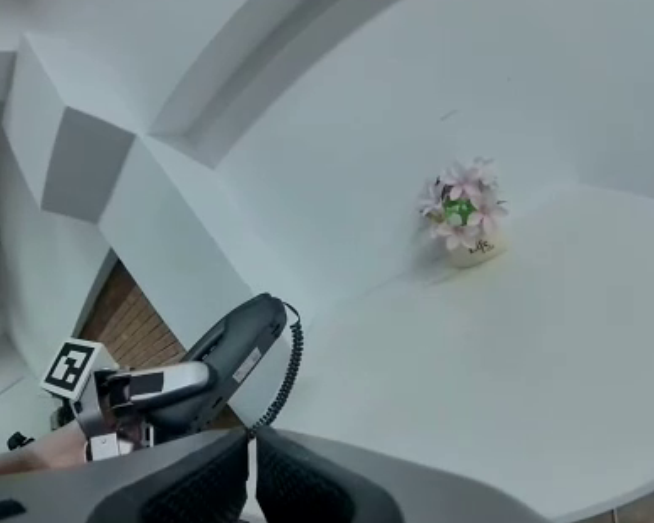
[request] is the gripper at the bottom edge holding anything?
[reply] No clear object in its jaws
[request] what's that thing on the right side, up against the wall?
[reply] It's a small pale pot of pink flowers with some green in the middle.
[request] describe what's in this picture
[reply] A tilted wrist-camera view of a white surface and walls with a small pot of pink flowers, a dark device with a coiled cord, a cube with a black-and-white marker, part of someone's arm at lower left and dark gripper fingers at the bottom.
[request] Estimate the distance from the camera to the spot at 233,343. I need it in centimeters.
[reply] From where the picture was taken, the spot at 233,343 is about 23.2 cm away.
